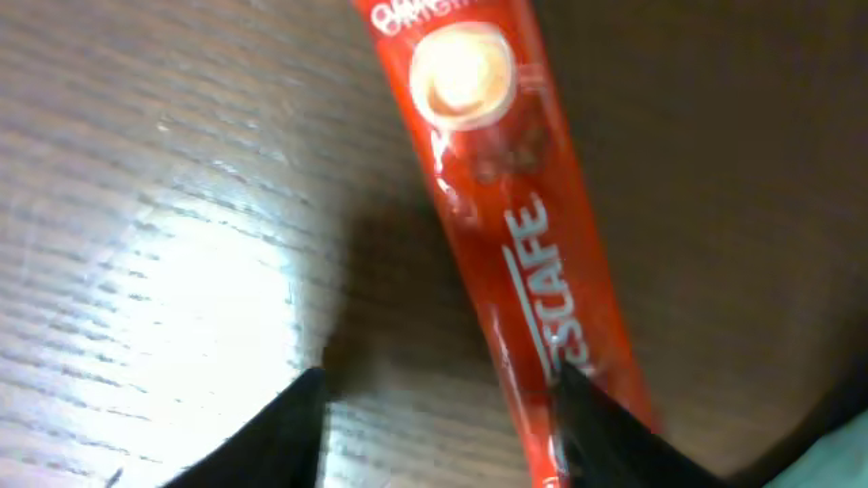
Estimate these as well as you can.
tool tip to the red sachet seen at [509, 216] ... 4.4 cm
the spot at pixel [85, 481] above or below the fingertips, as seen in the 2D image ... below
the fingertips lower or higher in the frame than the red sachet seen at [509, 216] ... lower
